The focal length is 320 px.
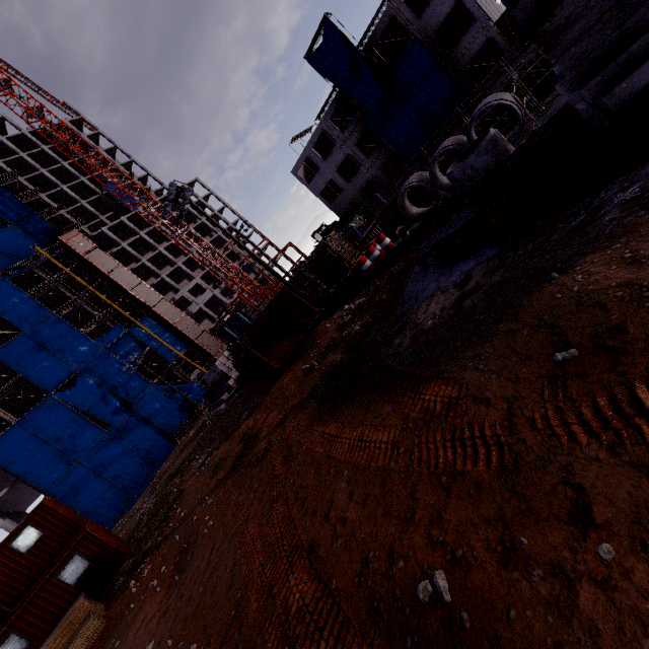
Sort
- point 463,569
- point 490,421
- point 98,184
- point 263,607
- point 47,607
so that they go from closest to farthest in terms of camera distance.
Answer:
point 463,569
point 490,421
point 263,607
point 47,607
point 98,184

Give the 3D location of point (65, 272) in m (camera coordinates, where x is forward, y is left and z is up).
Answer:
(47.50, 37.93, 7.64)

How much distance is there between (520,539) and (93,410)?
50612 millimetres

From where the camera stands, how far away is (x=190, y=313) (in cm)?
5622

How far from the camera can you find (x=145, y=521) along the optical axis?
61.6ft

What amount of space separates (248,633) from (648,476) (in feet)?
18.3

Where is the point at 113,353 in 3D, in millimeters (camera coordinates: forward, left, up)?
(46000, 29972, -4097)

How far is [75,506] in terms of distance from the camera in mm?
37062

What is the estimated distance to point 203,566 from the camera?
7.89 metres

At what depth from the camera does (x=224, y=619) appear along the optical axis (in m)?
5.71

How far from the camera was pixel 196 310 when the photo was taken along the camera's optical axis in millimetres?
57219

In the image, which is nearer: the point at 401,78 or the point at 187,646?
the point at 187,646

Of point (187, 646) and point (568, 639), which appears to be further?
point (187, 646)

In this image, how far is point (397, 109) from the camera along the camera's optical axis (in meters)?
32.7

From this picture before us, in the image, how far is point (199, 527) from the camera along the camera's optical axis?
1010 centimetres

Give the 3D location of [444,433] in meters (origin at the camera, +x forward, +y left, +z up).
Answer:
(4.31, -1.60, -1.45)

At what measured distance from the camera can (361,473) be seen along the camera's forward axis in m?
5.27

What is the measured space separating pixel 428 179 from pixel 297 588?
44.3ft

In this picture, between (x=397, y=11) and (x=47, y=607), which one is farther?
(x=397, y=11)

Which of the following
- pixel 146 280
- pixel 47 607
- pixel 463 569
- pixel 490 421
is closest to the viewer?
pixel 463 569

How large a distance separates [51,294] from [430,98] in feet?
182

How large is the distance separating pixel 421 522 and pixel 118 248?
63.9m

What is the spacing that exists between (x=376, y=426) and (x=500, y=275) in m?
3.55
